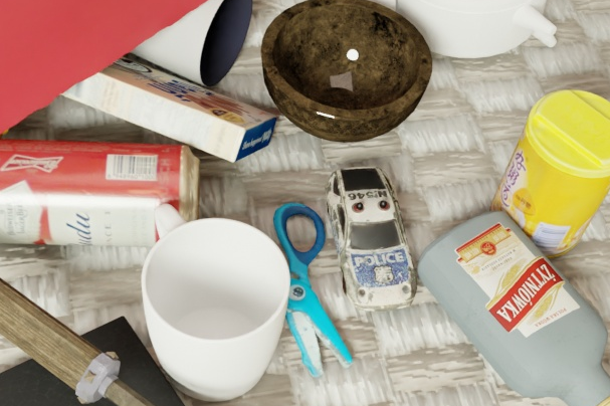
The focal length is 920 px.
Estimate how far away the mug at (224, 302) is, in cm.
54.5
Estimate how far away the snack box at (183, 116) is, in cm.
63.8
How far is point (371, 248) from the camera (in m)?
0.590
